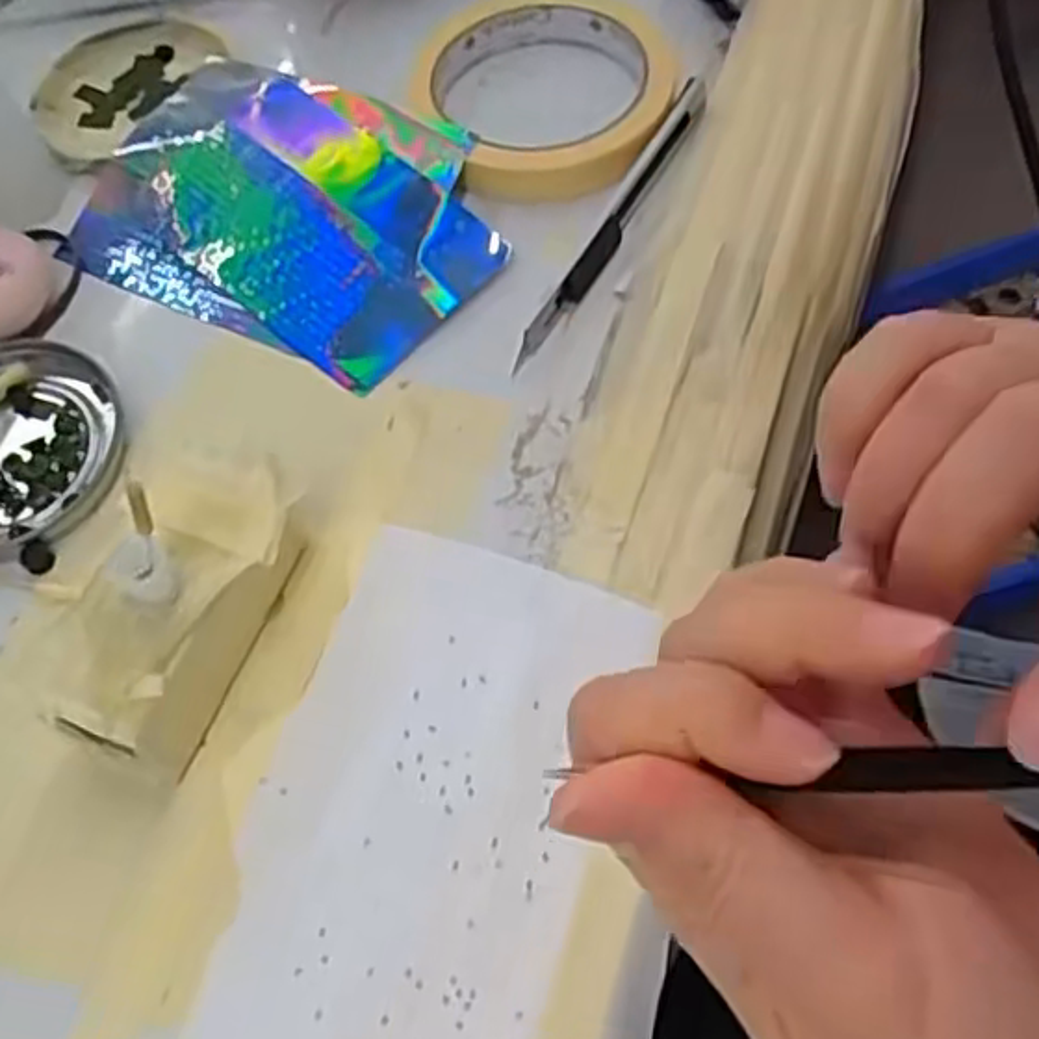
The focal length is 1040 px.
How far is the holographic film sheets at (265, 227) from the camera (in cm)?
36.7
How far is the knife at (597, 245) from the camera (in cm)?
35.4
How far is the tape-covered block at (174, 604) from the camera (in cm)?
27.7
